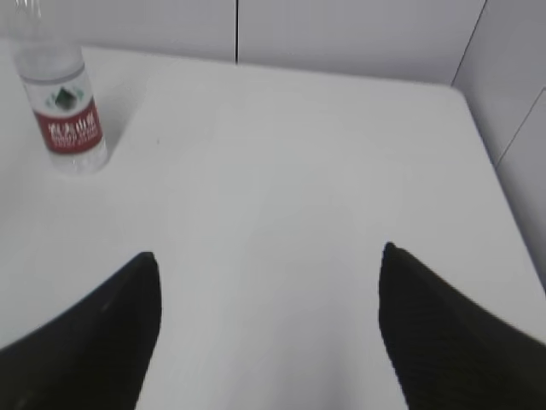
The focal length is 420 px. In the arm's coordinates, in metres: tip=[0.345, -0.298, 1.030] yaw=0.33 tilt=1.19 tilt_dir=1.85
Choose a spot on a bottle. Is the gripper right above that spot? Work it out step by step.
Bottle: at (49, 66)
Where the gripper would land: below the image
Offset right in the image ≈ -0.188 m
Offset up in the image ≈ 0.297 m
Image right, in the arm's axes = (cos(yaw), sin(yaw)) = (cos(0.33), sin(0.33)) = (0.946, 0.324)
Image up, in the arm's axes = (-sin(yaw), cos(yaw)) = (-0.324, 0.946)
Move = offset right * image right + offset up * image up = -0.188 * (0.946, 0.324) + 0.297 * (-0.324, 0.946) = (-0.274, 0.220) m
Goal = tip + move = (0.345, -0.298) + (-0.274, 0.220) = (0.071, -0.078) m
Length of the move = sqrt((-0.274)^2 + 0.220^2) = 0.351 m
Lined up (within 0.02 m)? 0.351 >= 0.02, so no
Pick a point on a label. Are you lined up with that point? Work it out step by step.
Label: at (61, 102)
Where the gripper would land: below the image
Offset right in the image ≈ -0.184 m
Offset up in the image ≈ 0.290 m
Image right, in the arm's axes = (cos(yaw), sin(yaw)) = (cos(0.33), sin(0.33)) = (0.946, 0.324)
Image up, in the arm's axes = (-sin(yaw), cos(yaw)) = (-0.324, 0.946)
Move = offset right * image right + offset up * image up = -0.184 * (0.946, 0.324) + 0.290 * (-0.324, 0.946) = (-0.268, 0.215) m
Goal = tip + move = (0.345, -0.298) + (-0.268, 0.215) = (0.077, -0.083) m
Length of the move = sqrt((-0.268)^2 + 0.215^2) = 0.344 m
Lined up (within 0.02 m)? 0.344 >= 0.02, so no
